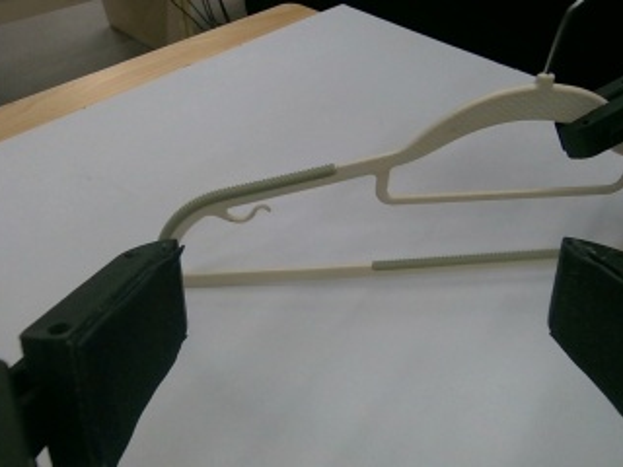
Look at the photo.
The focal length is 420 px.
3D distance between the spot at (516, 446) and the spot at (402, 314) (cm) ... 9
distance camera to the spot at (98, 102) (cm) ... 42
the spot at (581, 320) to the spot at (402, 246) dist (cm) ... 22
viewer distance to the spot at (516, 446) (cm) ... 21
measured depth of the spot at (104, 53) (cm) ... 172
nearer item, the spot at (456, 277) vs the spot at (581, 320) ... spot at (581, 320)
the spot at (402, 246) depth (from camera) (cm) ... 30
